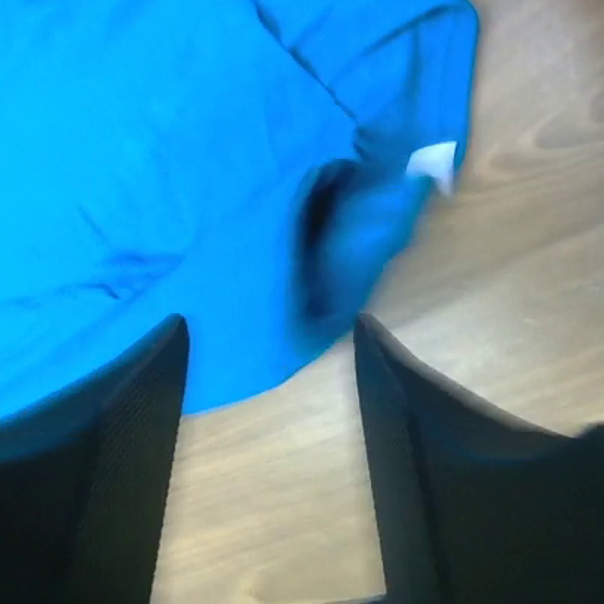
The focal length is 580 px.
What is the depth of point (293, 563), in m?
0.35
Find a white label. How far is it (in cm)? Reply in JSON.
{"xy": [429, 163], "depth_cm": 26.2}
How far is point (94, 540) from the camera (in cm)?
7.8
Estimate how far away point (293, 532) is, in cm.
34.6
